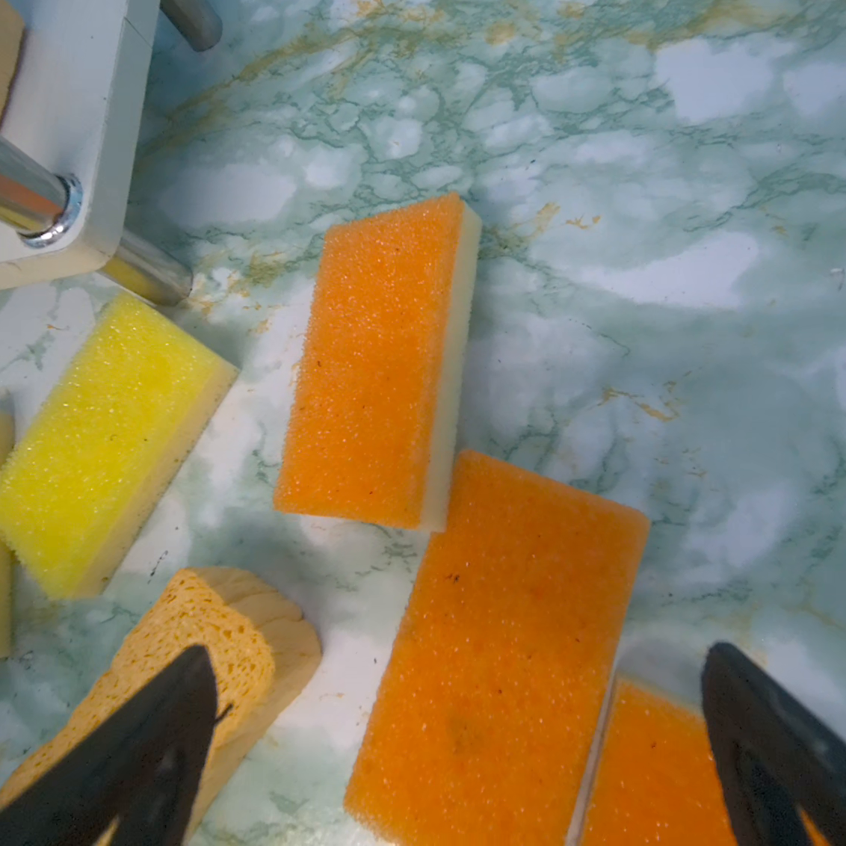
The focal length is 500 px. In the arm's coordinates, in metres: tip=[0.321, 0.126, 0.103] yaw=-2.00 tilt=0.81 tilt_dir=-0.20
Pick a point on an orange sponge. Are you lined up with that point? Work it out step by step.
Orange sponge: at (500, 570)
Going straight down, the gripper lands at: (504, 623)
Gap right in the image ≈ -0.001 m
Gap up in the image ≈ 0.015 m
Image right, in the arm's axes = (cos(yaw), sin(yaw)) = (cos(-2.00), sin(-2.00)) = (-0.416, -0.909)
Image up, in the arm's axes = (-sin(yaw), cos(yaw)) = (0.909, -0.416)
Move = gap right × image right + gap up × image up = -0.001 × (-0.416, -0.909) + 0.015 × (0.909, -0.416) = (0.014, -0.005) m
New position = tip + move = (0.321, 0.126) + (0.014, -0.005) = (0.335, 0.121) m
Length of the move = √(0.014² + (-0.005)²) = 0.015 m
Lined up (within 0.02 m)? 0.015 < 0.02, so yes
